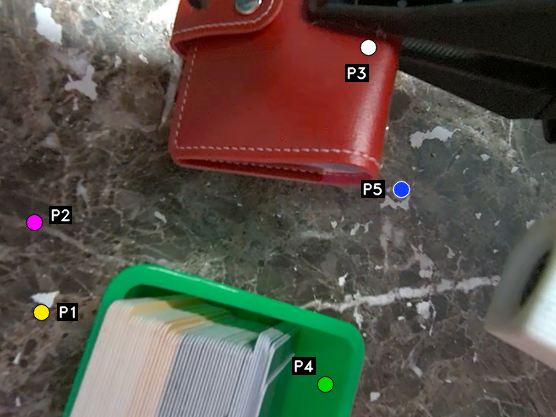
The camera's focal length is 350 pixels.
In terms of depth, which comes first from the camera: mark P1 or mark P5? Mark P1
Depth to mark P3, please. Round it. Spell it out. Eleven centimetres
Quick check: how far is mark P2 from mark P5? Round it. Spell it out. Seventeen centimetres
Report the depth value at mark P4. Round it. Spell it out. Fourteen centimetres
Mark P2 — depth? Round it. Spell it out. Thirteen centimetres
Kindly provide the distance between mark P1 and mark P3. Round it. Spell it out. Fifteen centimetres
